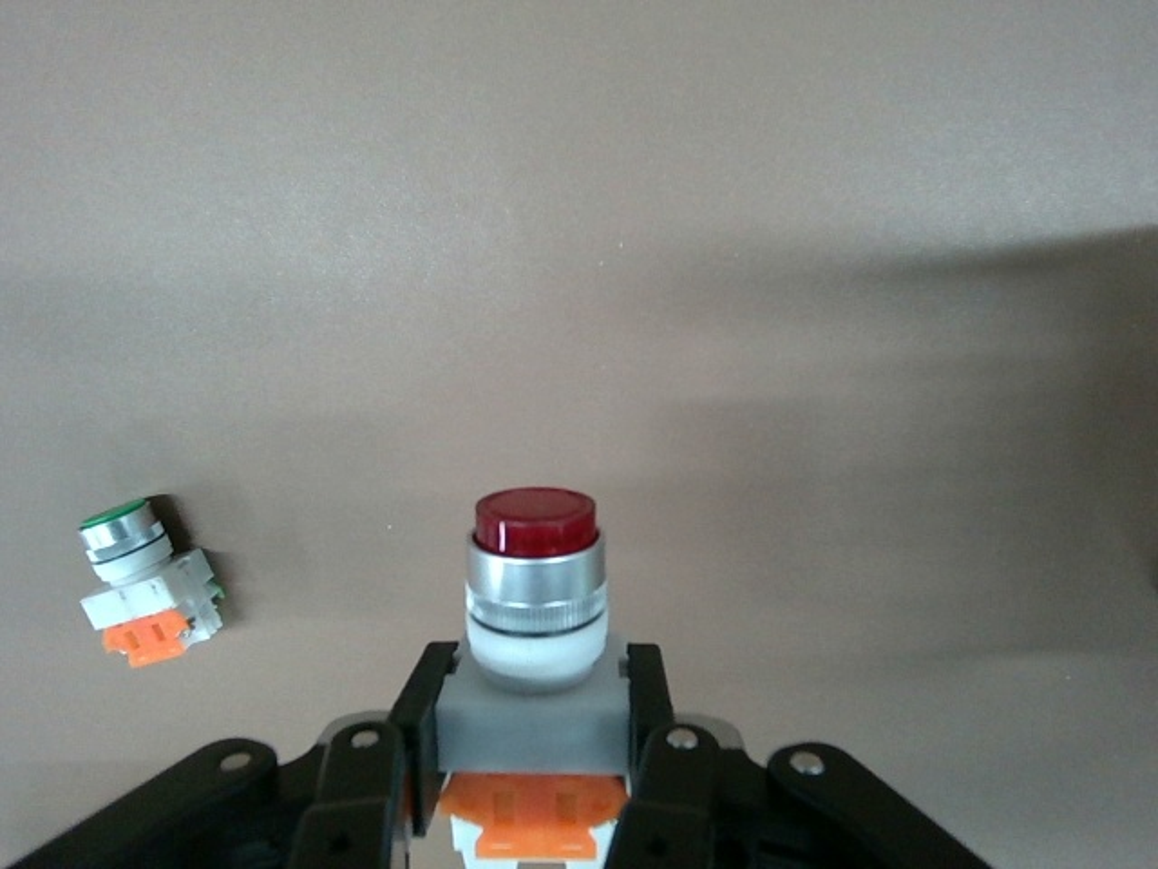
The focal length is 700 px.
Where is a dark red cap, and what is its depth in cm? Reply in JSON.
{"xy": [520, 524], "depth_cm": 12.8}
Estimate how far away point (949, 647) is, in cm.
30.3
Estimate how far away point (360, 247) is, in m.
0.265
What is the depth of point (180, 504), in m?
0.295
